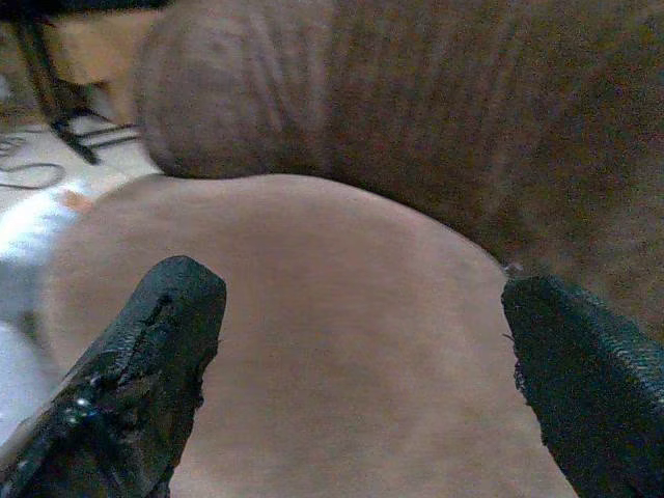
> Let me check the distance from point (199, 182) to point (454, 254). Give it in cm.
Approx. 41.2 centimetres
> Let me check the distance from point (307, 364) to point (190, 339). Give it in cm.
Approx. 31.6 centimetres
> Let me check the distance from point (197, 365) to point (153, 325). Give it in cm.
Approx. 1.8 centimetres
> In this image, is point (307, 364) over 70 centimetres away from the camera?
No
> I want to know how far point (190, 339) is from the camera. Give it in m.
Approx. 0.079 metres
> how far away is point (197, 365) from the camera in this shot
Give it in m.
Approx. 0.083 metres
